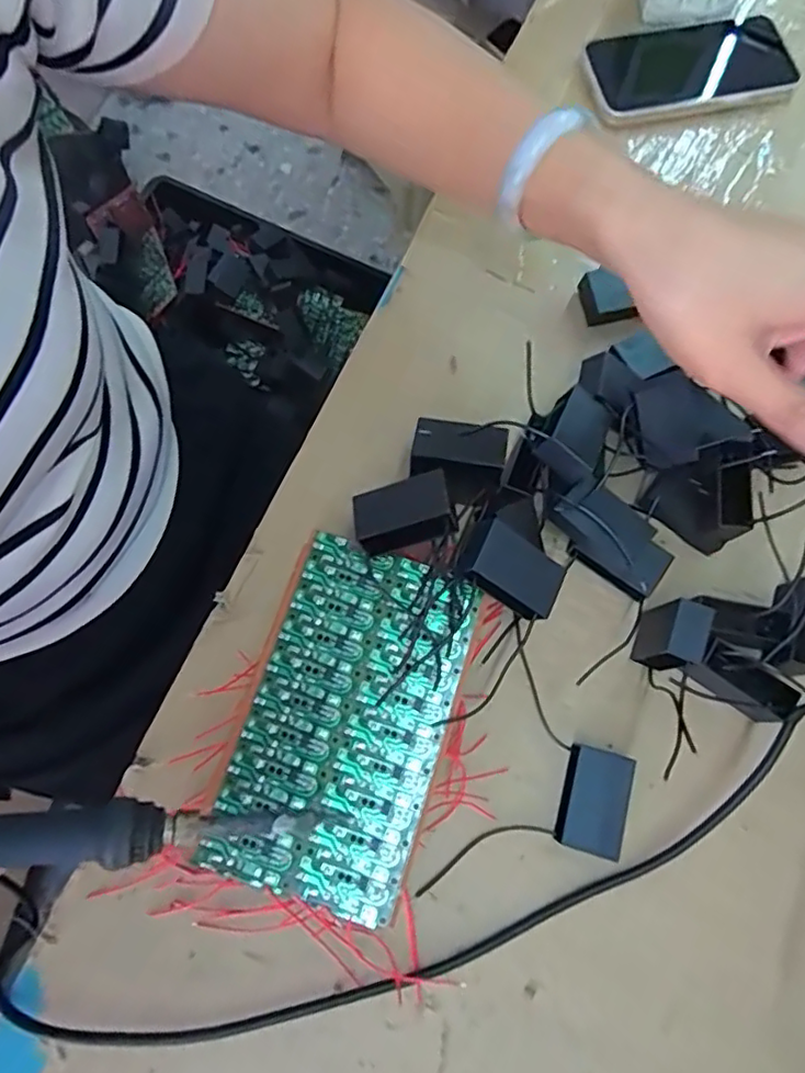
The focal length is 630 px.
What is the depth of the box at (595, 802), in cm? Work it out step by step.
Edges: (604, 749), (584, 853)
Real span ≈ 5.3 cm
Span in the image = √((604 − 584)² + (853 − 749)²) = 106 px
Depth = focal length × real span / span in the image = 630 × 5.3 / 106 = 31.5 cm
